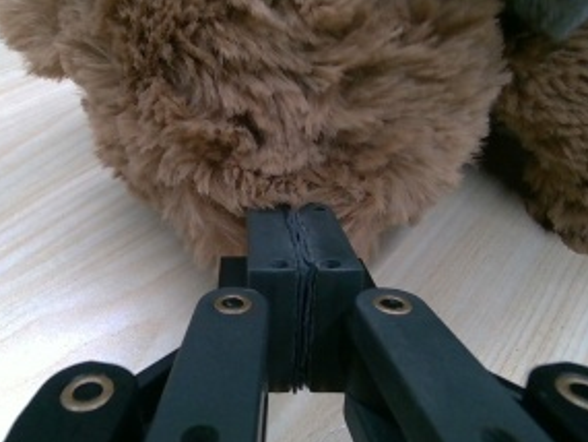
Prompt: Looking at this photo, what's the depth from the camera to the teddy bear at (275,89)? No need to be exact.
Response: 11 centimeters.

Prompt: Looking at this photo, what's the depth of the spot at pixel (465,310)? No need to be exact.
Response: 15 centimeters.

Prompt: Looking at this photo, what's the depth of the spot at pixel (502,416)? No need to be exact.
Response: 5 centimeters.

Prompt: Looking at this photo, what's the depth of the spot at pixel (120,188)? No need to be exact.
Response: 18 centimeters.

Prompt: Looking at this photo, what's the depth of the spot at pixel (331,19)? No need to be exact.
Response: 11 centimeters.

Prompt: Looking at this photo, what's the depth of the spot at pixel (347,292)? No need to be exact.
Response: 8 centimeters.

